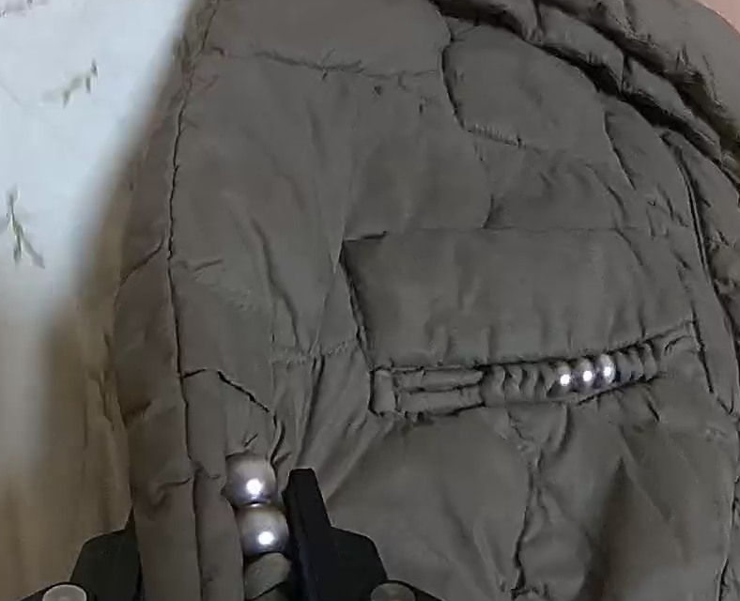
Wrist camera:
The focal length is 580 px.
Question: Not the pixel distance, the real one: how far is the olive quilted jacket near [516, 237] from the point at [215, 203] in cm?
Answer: 9.9cm

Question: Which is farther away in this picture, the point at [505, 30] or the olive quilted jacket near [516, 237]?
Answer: the point at [505, 30]

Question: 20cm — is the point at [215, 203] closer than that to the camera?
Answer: yes

